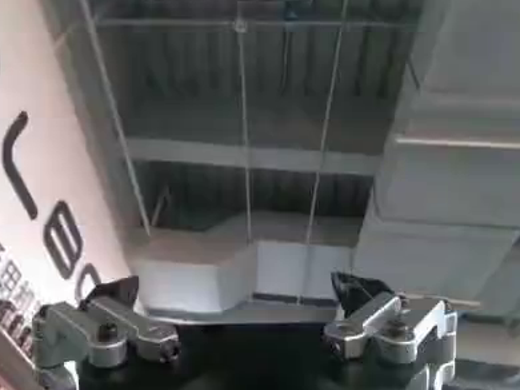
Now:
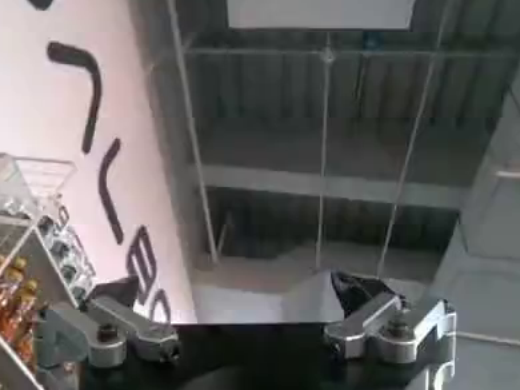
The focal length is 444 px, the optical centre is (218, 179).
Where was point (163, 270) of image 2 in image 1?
[91, 245]
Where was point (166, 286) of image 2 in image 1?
[95, 260]
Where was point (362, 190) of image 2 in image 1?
[285, 160]
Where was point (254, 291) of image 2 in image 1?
[188, 263]
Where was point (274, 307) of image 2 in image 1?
[210, 278]
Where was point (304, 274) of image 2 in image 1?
[238, 244]
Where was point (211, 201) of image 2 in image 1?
[143, 175]
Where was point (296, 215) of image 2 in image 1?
[229, 187]
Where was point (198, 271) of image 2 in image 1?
[133, 246]
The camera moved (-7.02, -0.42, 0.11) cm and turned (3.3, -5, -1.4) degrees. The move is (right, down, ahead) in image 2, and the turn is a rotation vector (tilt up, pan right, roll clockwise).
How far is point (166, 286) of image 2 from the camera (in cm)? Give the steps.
In image 1: (95, 260)
Lens distortion: small
Corrected for the turn = (95, 260) rotated by (-3.3, 5, 1.4) degrees = (132, 282)
Shift in x = 132 − 166 = -34 px
Pixels from centre = 132 − 218 = -86 px
Depth = (focal length × move right − pixels from centre × move ahead) / shift = (444 × (-7.02) − (-86) × 0.11) / (-34) = (-3116.88 − (-9.46)) / (-34) = -3107.42 / (-34) = 91.4 cm
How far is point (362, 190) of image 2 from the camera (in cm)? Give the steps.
In image 1: (285, 160)
Lens distortion: small
Corrected for the turn = (285, 160) rotated by (-3.3, 5, 1.4) degrees = (325, 188)
Shift in x = 325 − 362 = -37 px
Pixels from centre = 325 − 218 = 107 px
Depth = (focal length × move right − pixels from centre × move ahead) / shift = (444 × (-7.02) − 107 × 0.11) / (-37) = (-3116.88 − 11.77) / (-37) = -3128.65 / (-37) = 84.6 cm
